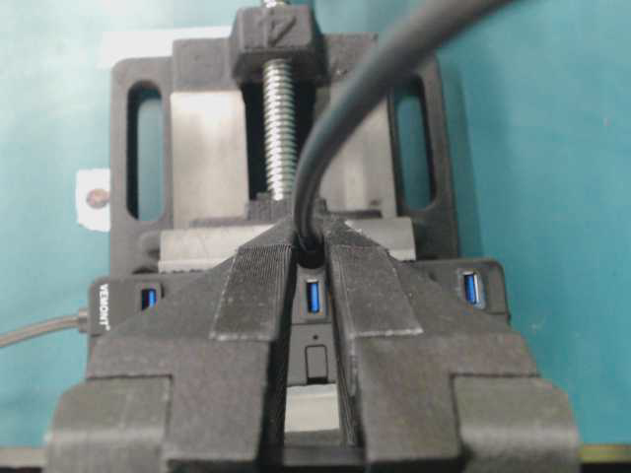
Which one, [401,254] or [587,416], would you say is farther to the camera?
[587,416]

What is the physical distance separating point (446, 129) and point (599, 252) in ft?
0.319

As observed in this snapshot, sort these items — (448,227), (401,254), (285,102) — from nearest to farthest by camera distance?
(401,254) → (285,102) → (448,227)

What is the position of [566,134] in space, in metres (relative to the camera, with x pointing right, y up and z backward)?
(0.130, 0.056, -0.327)

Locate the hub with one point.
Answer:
(472, 306)

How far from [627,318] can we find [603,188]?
2.58 inches

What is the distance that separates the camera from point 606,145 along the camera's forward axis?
327 mm

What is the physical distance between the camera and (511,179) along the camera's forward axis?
0.321 m

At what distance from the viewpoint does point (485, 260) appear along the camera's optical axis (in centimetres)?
25.4

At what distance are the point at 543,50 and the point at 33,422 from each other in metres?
0.310

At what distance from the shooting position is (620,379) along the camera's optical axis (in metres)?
0.303

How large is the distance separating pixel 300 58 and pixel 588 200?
0.160 meters

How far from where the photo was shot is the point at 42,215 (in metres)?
0.305

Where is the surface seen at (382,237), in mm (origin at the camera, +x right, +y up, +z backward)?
(28, 3, -254)

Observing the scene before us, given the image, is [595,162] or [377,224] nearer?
[377,224]

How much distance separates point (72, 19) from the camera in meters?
0.325

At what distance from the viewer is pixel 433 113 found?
0.316m

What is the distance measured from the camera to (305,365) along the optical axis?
0.242 m

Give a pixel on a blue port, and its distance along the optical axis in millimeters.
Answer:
(314, 297), 248 millimeters
